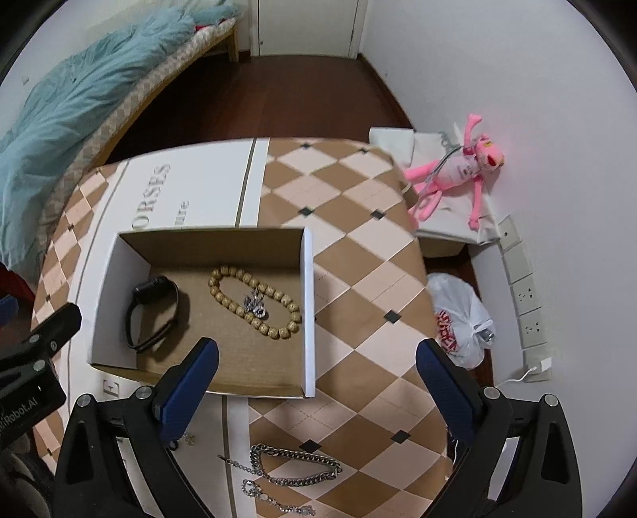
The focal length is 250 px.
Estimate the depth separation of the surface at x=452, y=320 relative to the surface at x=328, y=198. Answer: ~23.4 cm
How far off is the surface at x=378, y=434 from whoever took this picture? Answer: ~18.3 cm
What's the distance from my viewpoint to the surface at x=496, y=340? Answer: ~55.9 cm
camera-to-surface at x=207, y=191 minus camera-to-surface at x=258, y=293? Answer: ~4.8 cm
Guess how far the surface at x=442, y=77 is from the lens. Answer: ~65.5 cm
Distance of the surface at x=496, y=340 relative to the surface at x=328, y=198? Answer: ~65.0 cm
